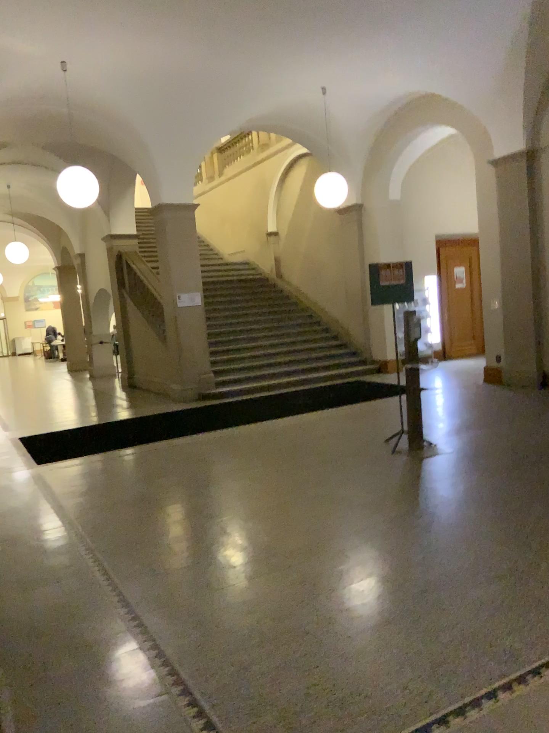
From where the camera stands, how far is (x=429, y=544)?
3.62 meters

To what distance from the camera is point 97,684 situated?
2494 mm

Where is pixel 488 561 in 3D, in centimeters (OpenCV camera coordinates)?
(118, 111, 334)

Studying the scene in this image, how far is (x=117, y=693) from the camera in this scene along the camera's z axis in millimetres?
2426

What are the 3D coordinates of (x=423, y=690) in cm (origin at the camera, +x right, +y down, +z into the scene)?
(57, 125, 231)

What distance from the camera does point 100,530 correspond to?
4.28 m

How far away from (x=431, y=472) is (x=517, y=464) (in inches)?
27.4

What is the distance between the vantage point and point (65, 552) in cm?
392

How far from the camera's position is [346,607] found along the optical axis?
2.96 meters

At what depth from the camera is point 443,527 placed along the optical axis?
386 centimetres

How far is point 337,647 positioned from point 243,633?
0.45 meters

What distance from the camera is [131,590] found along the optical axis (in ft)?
10.9

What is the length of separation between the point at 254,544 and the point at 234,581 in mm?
511

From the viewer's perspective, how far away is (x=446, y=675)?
7.82ft

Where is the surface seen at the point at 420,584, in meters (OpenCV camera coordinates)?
(0.75, 1.16, 3.13)
